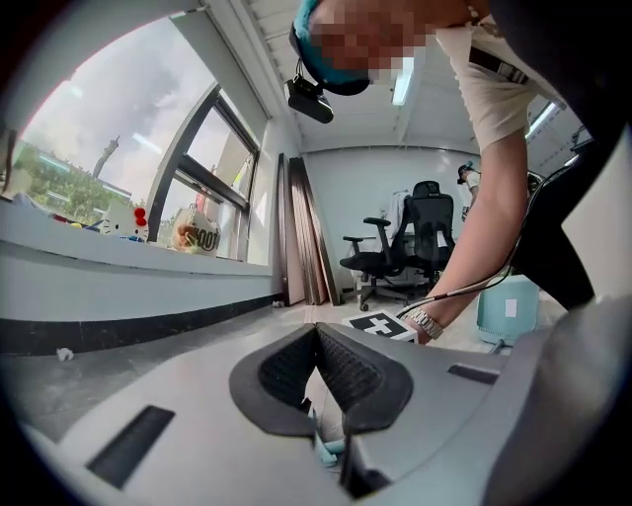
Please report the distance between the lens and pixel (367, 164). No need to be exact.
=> approx. 2.62 metres
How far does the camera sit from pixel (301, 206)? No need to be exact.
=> approx. 1.68 metres
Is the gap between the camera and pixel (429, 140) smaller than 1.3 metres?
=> no
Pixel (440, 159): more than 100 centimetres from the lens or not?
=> yes
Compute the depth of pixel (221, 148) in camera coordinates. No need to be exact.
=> approx. 1.17 metres
